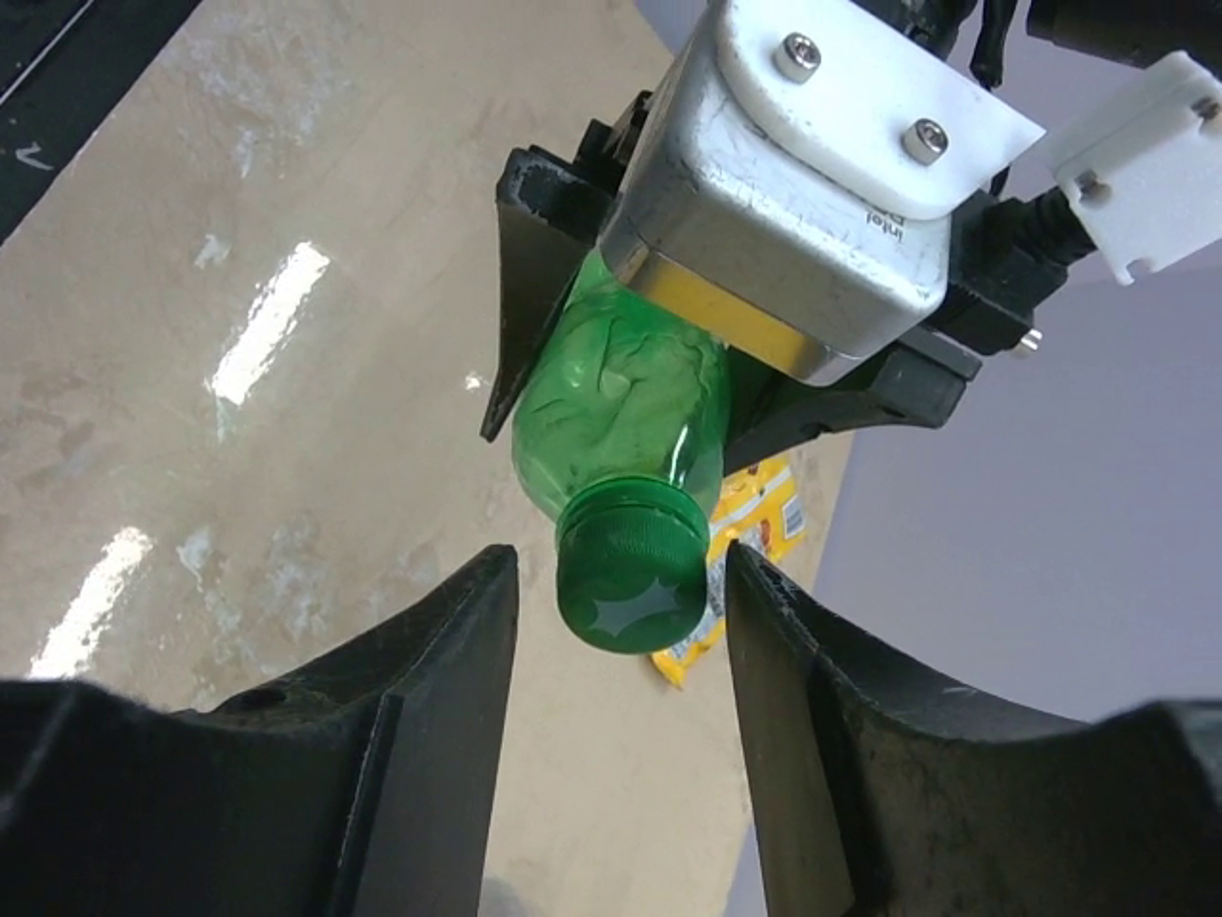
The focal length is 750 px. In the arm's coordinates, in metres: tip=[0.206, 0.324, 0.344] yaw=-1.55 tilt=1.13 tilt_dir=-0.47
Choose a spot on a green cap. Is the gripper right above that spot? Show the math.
Green cap: pixel (631, 533)
Where the gripper would land: (619, 560)
Error right in the image ≈ -0.003 m
Error up in the image ≈ 0.005 m
Image right, in the arm's axes = (cos(yaw), sin(yaw)) = (cos(-1.55), sin(-1.55)) = (0.021, -1.000)
Image up, in the arm's axes = (-sin(yaw), cos(yaw)) = (1.000, 0.021)
Move = error right × image right + error up × image up = -0.003 × (0.021, -1.000) + 0.005 × (1.000, 0.021) = (0.005, 0.003) m
New position = tip + move = (0.206, 0.324) + (0.005, 0.003) = (0.211, 0.327) m
Distance to move = √(0.005² + 0.003²) = 0.006 m
Lined up (within 0.02 m)? 0.006 < 0.02, so yes
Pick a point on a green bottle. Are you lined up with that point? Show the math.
Green bottle: pixel (621, 419)
Where the gripper would land: (619, 560)
Error right in the image ≈ 0.020 m
Error up in the image ≈ 0.031 m
Image right, in the arm's axes = (cos(yaw), sin(yaw)) = (cos(-1.55), sin(-1.55)) = (0.021, -1.000)
Image up, in the arm's axes = (-sin(yaw), cos(yaw)) = (1.000, 0.021)
Move = error right × image right + error up × image up = 0.020 × (0.021, -1.000) + 0.031 × (1.000, 0.021) = (0.031, -0.019) m
New position = tip + move = (0.206, 0.324) + (0.031, -0.019) = (0.237, 0.305) m
Distance to move = √(0.031² + (-0.019)²) = 0.036 m
Lined up (within 0.02 m)? 0.036 ≥ 0.02, so no
